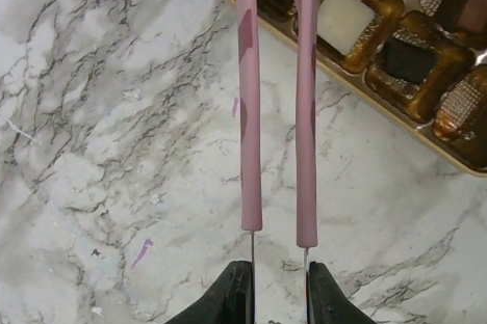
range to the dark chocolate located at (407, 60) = 242 mm
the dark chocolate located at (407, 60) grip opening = 18 mm
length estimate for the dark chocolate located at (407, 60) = 29 mm
